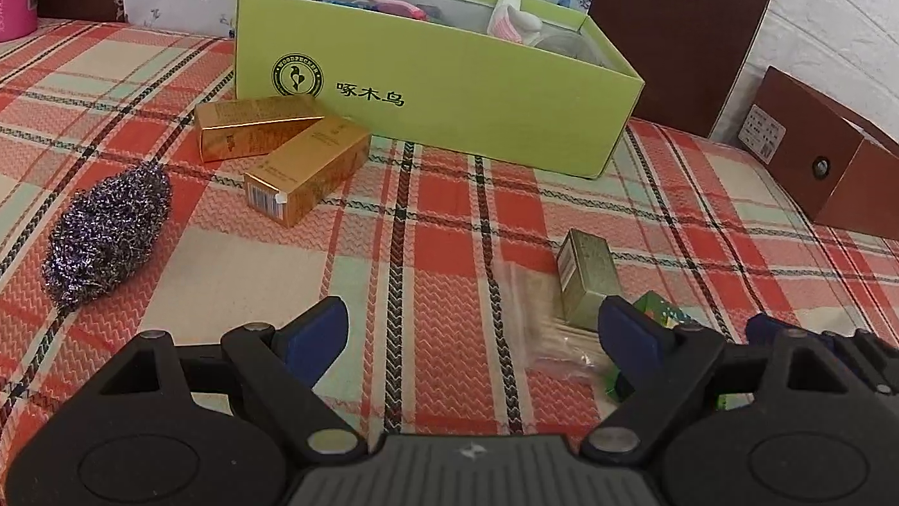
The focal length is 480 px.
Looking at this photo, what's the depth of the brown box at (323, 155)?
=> About 25.7 cm
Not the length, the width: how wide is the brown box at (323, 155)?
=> About 3.8 cm
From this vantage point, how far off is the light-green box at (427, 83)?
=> About 30.9 cm
